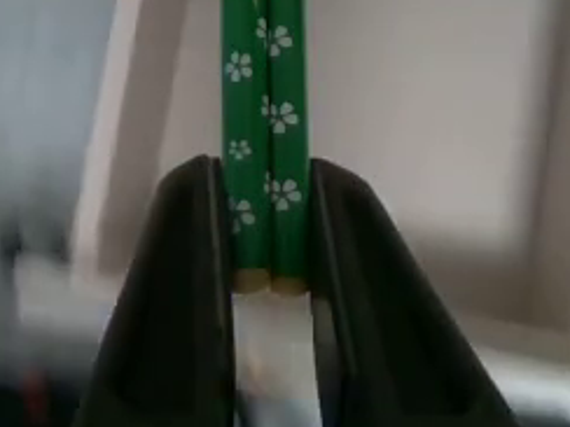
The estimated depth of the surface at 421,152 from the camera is 66.2 centimeters.
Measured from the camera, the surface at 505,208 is 65.1 centimeters away.
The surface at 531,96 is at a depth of 65.1 centimeters.
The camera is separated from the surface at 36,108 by 105.0 centimeters.
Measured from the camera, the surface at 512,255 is 64.9 centimeters away.
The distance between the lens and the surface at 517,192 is 65.1 centimeters.
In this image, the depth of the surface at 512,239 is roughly 64.9 centimeters.
